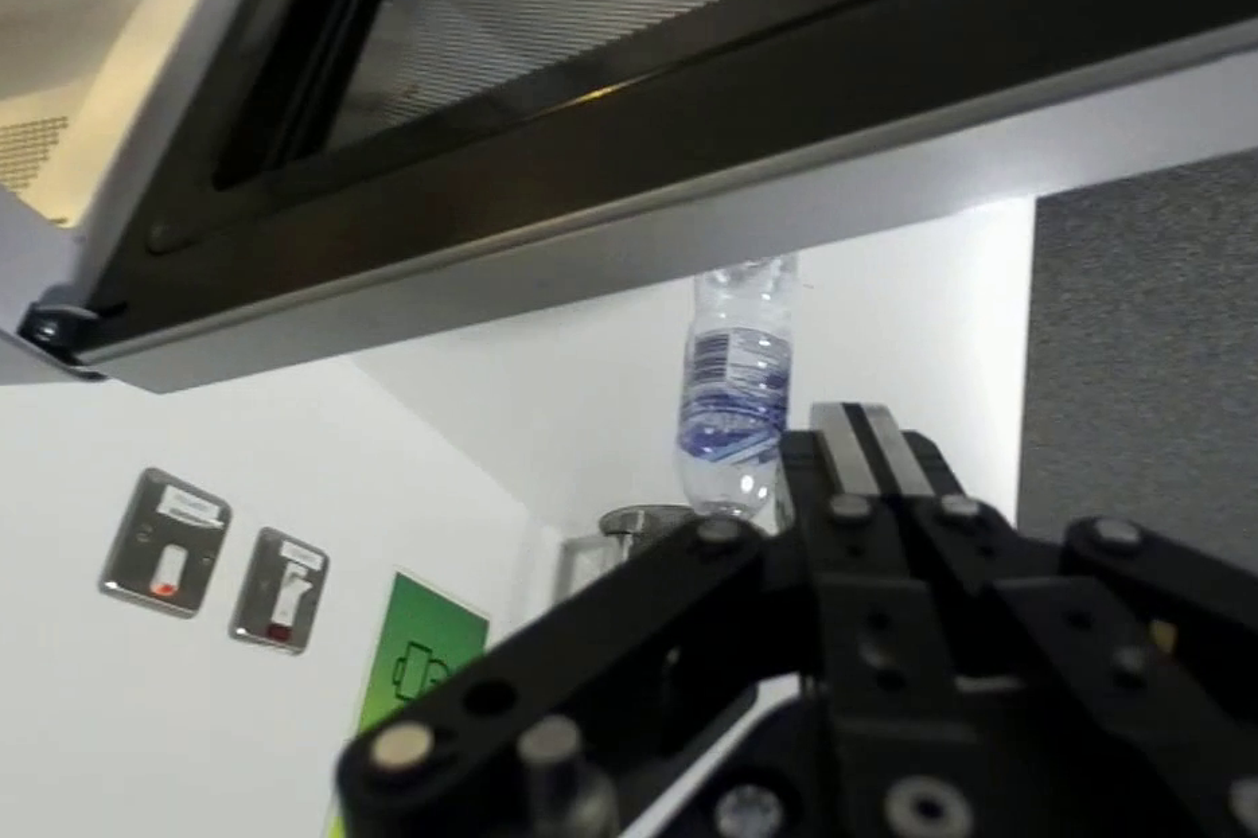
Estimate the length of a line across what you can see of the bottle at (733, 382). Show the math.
Real size: about 7.1 cm
Edge pixels: (684, 377), (787, 389)
Size in pixels = sqrt((787 - 684)^2 + (389 - 377)^2) = 104 px
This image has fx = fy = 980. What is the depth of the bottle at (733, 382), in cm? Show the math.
Distance from the camera = focal length * real size / size in pixels = 980 * 7.1 / 104 = 66.9 cm
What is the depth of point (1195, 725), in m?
0.086
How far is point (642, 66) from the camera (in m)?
0.205
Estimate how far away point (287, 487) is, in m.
0.866
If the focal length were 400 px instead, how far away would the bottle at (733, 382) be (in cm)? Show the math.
Distance from the camera = focal length * real size / size in pixels = 400 * 7.1 / 104 = 27.3 cm
